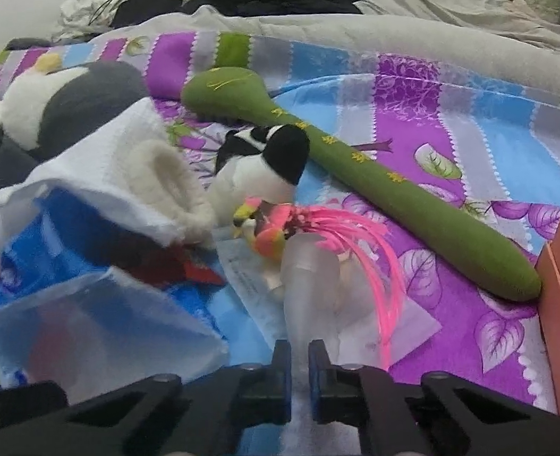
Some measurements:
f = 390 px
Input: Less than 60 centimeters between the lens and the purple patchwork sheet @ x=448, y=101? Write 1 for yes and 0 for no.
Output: 1
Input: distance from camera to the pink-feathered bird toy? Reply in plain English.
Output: Depth: 20 centimeters.
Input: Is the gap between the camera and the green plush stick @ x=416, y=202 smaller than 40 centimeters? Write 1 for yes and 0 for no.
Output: 1
